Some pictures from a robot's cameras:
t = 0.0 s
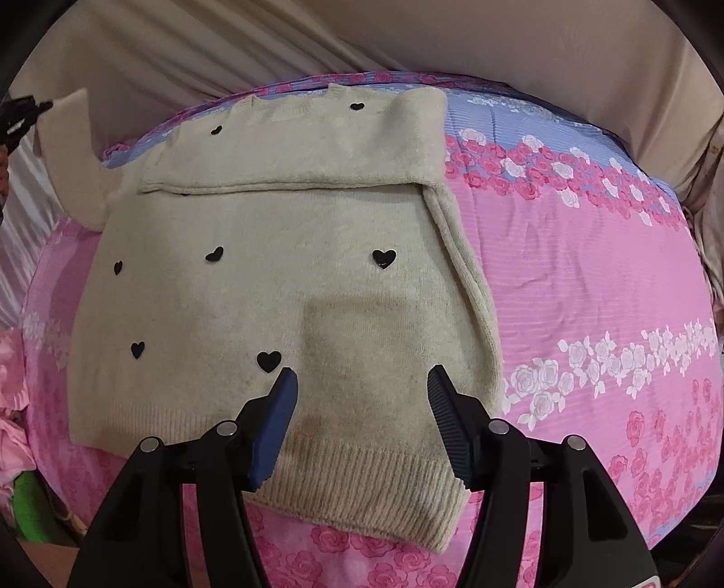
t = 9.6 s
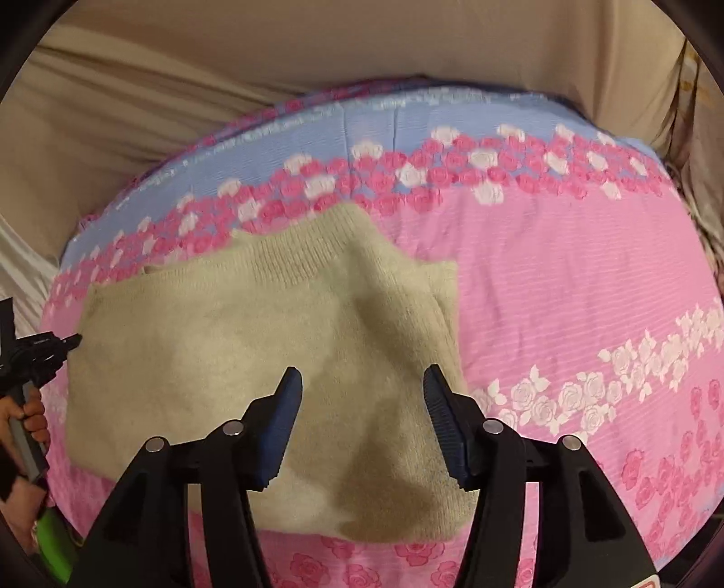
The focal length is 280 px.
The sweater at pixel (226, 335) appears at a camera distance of 20.9 cm.
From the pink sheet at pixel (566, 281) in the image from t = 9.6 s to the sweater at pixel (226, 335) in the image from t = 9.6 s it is 29.9 cm.
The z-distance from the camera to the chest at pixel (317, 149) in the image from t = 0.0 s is 30.0 cm.
